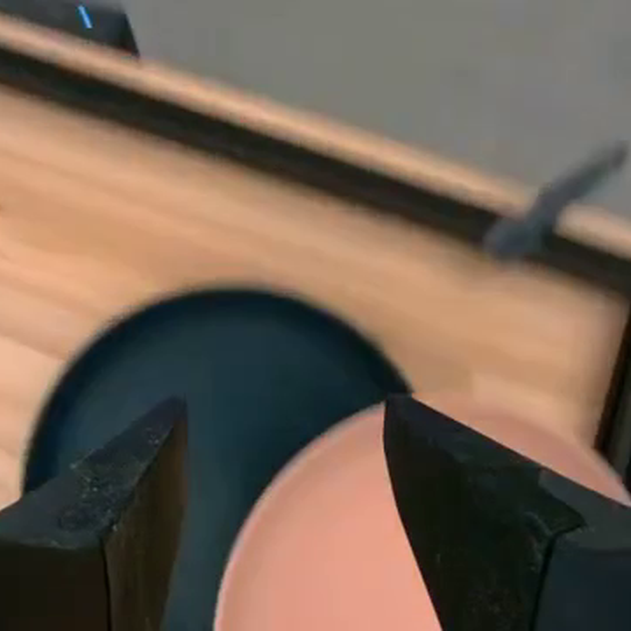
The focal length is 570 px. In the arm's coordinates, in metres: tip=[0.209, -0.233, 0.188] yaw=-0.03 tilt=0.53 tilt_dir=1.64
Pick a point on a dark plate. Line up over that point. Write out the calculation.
Dark plate: at (272, 368)
Where the gripper would land: (282, 415)
Error right in the image ≈ -0.005 m
Error up in the image ≈ 0.024 m
Image right, in the arm's axes = (cos(yaw), sin(yaw)) = (cos(-0.03), sin(-0.03)) = (1.000, -0.030)
Image up, in the arm's axes = (-sin(yaw), cos(yaw)) = (0.030, 1.000)
Move = error right × image right + error up × image up = -0.005 × (1.000, -0.030) + 0.024 × (0.030, 1.000) = (-0.004, 0.024) m
New position = tip + move = (0.209, -0.233) + (-0.004, 0.024) = (0.205, -0.209) m
Length of the move = √((-0.004)² + 0.024²) = 0.024 m
Lined up before the move (within 0.02 m)? 0.024 ≥ 0.02, so no
